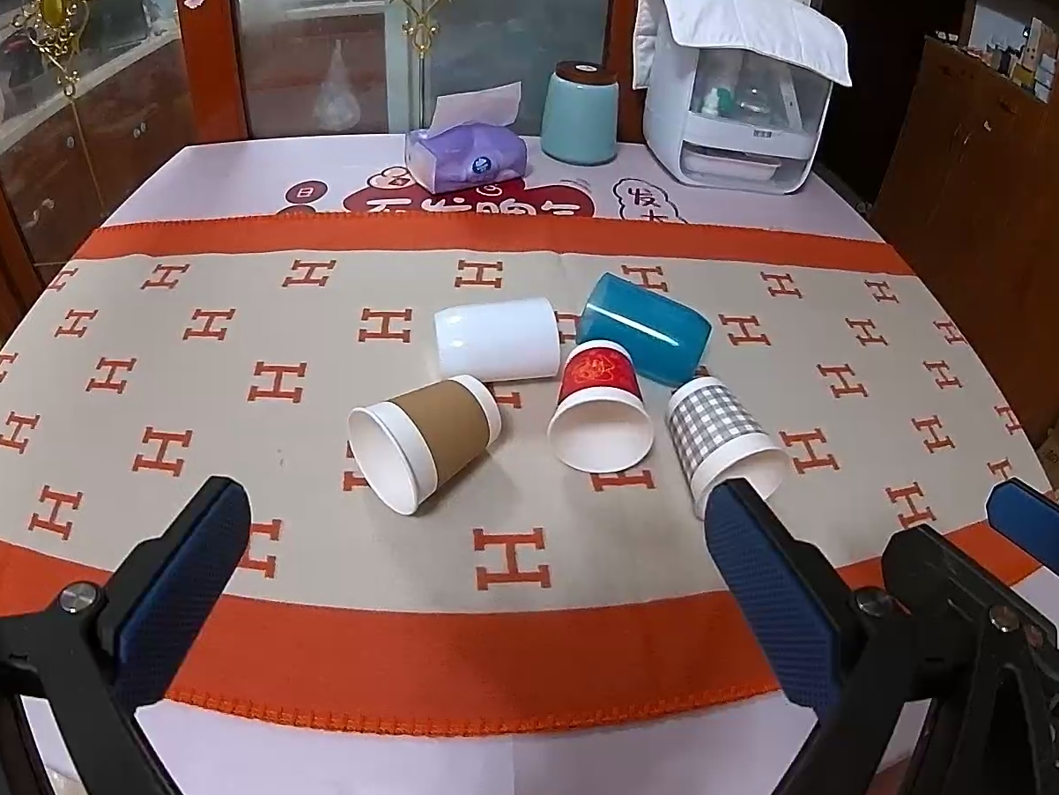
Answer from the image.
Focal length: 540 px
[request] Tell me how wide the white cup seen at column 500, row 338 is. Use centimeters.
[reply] 5.9
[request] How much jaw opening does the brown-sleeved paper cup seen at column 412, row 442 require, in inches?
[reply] 2.4
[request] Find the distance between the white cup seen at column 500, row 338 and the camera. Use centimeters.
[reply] 40.2
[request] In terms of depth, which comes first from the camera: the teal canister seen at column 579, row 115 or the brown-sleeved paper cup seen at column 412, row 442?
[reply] brown-sleeved paper cup
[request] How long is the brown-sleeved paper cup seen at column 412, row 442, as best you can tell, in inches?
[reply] 4.0
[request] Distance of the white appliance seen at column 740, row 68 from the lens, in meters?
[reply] 0.617
